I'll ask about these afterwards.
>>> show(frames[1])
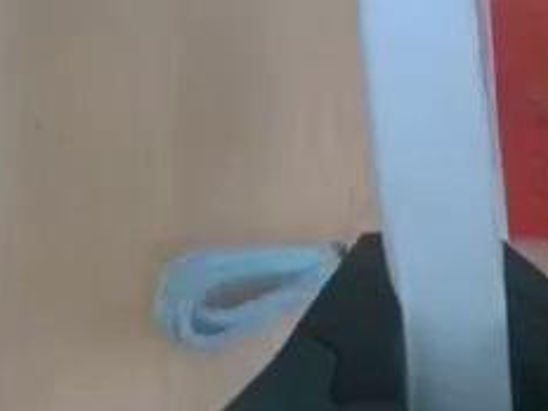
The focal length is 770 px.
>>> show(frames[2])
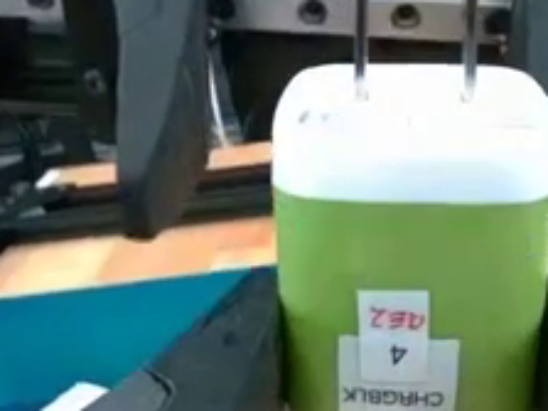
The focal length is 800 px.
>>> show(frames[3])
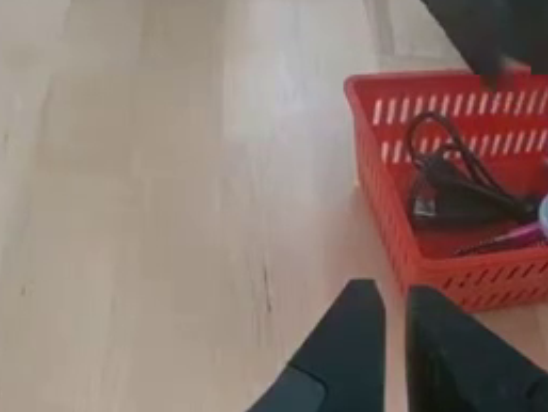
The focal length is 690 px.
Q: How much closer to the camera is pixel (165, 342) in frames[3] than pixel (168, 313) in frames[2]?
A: 6.5 inches
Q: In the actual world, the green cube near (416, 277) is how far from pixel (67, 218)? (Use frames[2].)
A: 25.2 inches
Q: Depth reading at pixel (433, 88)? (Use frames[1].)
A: 3.1 inches
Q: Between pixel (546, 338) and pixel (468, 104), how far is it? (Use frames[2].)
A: 1.1 inches
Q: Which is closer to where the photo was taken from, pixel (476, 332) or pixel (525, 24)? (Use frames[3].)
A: pixel (476, 332)
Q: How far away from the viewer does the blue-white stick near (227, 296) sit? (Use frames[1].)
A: 9.0 inches
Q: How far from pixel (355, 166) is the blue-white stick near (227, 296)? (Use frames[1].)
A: 2.6 inches
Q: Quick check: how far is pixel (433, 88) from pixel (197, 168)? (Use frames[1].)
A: 6.4 inches
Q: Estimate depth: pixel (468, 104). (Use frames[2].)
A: 3.3 inches
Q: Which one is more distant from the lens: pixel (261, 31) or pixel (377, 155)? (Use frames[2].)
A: pixel (261, 31)
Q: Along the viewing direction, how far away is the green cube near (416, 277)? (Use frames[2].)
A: 3.4 inches
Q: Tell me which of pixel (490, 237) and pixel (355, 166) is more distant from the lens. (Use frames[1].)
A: pixel (355, 166)
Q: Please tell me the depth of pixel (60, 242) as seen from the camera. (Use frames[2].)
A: 26.9 inches
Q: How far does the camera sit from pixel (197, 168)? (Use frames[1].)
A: 9.3 inches
